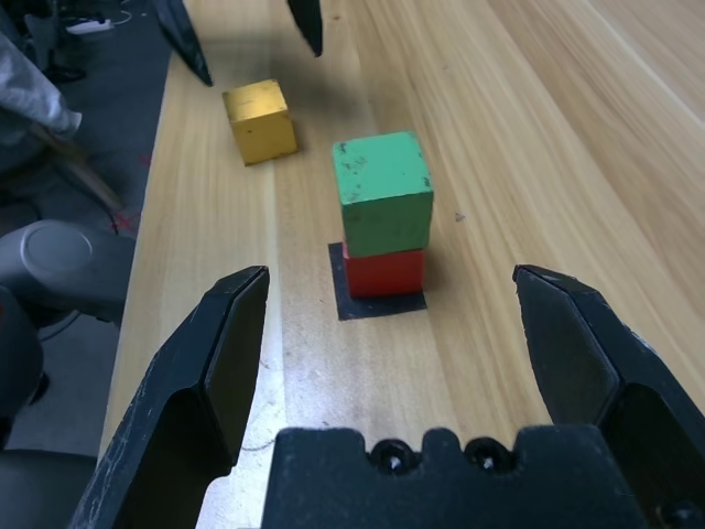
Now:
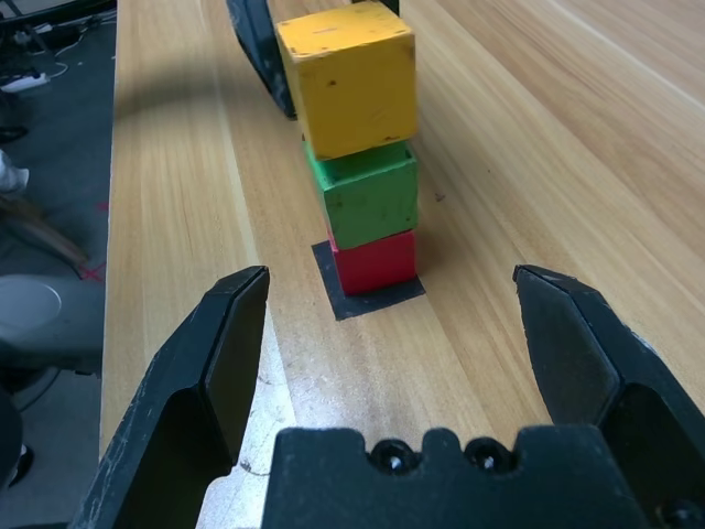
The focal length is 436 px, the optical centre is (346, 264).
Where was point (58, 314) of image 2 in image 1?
[88, 263]
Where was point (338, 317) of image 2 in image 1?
[341, 317]
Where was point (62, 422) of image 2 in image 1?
[78, 358]
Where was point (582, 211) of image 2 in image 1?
[594, 254]
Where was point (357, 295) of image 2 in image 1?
[362, 299]
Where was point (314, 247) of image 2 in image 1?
[330, 246]
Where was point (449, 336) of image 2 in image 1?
[441, 354]
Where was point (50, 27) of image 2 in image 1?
out of view
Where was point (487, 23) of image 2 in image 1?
[542, 45]
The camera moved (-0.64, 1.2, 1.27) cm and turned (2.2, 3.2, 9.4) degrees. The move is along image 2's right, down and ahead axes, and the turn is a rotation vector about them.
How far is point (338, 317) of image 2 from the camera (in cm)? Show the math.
Match in image 1: (341, 317)
Lens distortion: small
Without the rotation = (341, 317) rotated by (-2.2, -3.2, -9.4) degrees = (327, 336)
Disparity in y = 336 - 317 = 19 px
Pixels from centre = 336 - 264 = 72 px
Depth = (focal length * move down - pixels from centre * move ahead) / disparity = (436 * 1.2 - 72 * 1.27) / 19 = (523.2 - 91.44) / 19 = 431.76 / 19 = 22.7 cm
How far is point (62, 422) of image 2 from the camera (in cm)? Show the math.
Match in image 1: (78, 358)
Lens distortion: small
Without the rotation = (78, 358) rotated by (-2.2, -3.2, -9.4) degrees = (62, 426)
Disparity in y = 426 - 422 = 4 px, too small to triangulate
Estimated depth ~ 97.8 cm
